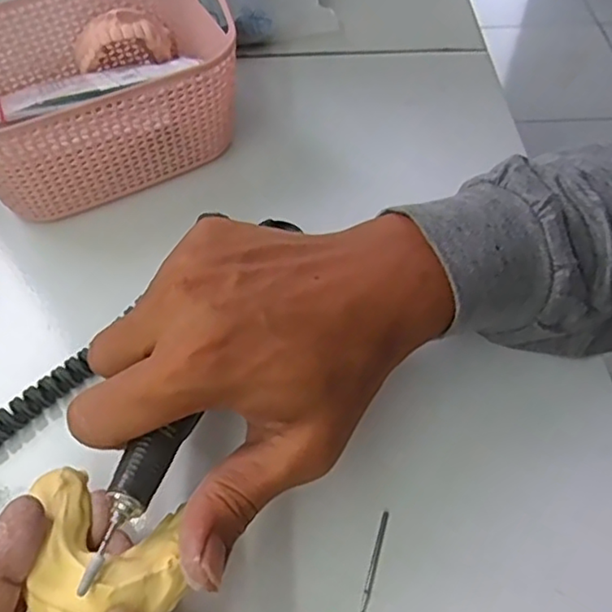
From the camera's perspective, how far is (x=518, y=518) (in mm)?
292

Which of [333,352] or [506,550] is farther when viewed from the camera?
[506,550]

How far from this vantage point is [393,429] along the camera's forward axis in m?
0.309

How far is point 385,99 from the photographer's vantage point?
42.9 cm

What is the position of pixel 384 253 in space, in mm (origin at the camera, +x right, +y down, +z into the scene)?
(33, -23, 262)

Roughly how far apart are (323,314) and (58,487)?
121 millimetres

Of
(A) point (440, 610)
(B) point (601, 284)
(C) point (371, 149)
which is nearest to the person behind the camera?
(A) point (440, 610)

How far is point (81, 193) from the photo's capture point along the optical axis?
1.154 feet

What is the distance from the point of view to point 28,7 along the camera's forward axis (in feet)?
1.186

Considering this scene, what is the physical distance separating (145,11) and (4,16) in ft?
0.287

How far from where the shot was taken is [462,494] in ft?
0.977

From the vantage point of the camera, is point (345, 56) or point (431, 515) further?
point (345, 56)

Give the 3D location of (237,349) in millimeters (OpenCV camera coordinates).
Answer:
(-25, 16, 229)

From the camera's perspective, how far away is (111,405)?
9.00 inches

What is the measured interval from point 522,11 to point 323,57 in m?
1.594

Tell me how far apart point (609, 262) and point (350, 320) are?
13.6cm

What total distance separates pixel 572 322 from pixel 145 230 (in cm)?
25.0

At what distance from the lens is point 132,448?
236 mm

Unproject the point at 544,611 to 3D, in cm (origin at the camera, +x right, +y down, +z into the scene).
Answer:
(9.9, 12.6, 26.9)

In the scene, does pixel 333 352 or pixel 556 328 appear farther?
pixel 556 328

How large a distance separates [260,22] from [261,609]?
1.183ft

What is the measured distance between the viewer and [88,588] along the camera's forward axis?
0.689 ft

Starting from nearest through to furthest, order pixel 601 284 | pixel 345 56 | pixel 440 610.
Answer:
pixel 440 610
pixel 601 284
pixel 345 56
